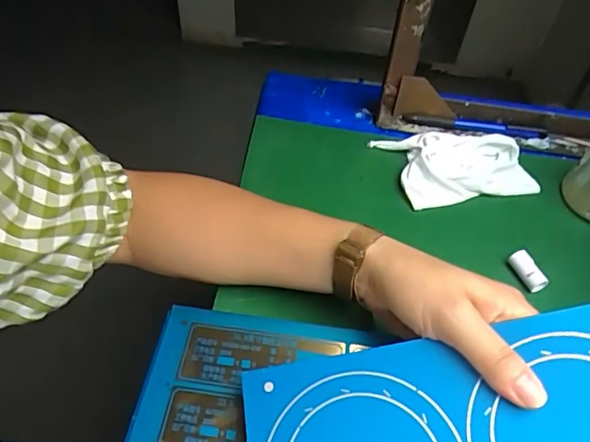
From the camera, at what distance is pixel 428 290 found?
0.881ft

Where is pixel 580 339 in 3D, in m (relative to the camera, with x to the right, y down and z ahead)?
(0.144, 0.060, 0.256)

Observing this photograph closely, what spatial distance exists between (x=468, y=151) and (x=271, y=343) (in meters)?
0.25

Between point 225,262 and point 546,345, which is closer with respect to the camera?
point 546,345

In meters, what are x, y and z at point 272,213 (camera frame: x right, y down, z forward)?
(-0.015, -0.005, 0.342)

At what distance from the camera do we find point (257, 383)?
27.7 cm

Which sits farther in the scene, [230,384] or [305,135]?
[305,135]

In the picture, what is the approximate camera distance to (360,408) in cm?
26.5

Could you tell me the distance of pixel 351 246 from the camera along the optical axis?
304 mm

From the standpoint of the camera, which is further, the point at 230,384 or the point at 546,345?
the point at 230,384

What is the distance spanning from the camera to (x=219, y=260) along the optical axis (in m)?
0.35

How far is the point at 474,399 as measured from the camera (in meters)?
0.26

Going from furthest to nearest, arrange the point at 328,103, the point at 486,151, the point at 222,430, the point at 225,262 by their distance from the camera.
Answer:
the point at 328,103 → the point at 486,151 → the point at 225,262 → the point at 222,430

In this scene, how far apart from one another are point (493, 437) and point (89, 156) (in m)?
0.27

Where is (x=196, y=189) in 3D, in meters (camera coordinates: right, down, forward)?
(-0.071, -0.023, 0.367)

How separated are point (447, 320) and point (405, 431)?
6.0 centimetres

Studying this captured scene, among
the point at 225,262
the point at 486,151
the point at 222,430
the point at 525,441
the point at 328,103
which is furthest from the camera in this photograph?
the point at 328,103

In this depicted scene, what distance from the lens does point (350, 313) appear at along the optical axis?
0.34 metres

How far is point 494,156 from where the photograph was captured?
0.46m

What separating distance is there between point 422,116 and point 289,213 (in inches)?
8.75

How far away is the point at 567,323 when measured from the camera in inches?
10.29

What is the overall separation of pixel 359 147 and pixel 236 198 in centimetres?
17.1

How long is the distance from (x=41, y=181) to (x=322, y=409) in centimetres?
20.4
